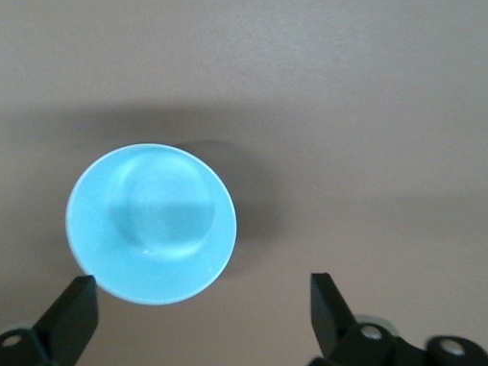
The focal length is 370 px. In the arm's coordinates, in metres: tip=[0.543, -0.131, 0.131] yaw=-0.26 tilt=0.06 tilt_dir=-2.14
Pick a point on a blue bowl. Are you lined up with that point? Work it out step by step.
Blue bowl: at (152, 224)
Spot straight below the gripper: (216, 200)
Offset right in the image: about -0.055 m
Offset up in the image: about -0.026 m
Image right, in the arm's axes = (cos(yaw), sin(yaw)) = (cos(-0.26), sin(-0.26)) = (0.966, -0.257)
Image up, in the arm's axes = (-sin(yaw), cos(yaw)) = (0.257, 0.966)
Move = offset right * image right + offset up * image up = -0.055 * (0.966, -0.257) + (-0.026) * (0.257, 0.966) = (-0.060, -0.011) m
Target = tip + move = (0.543, -0.131) + (-0.060, -0.011) = (0.483, -0.142) m
Distance to move = sqrt((-0.060)^2 + (-0.011)^2) = 0.061 m
Lined up (within 0.02 m)? 0.061 >= 0.02, so no
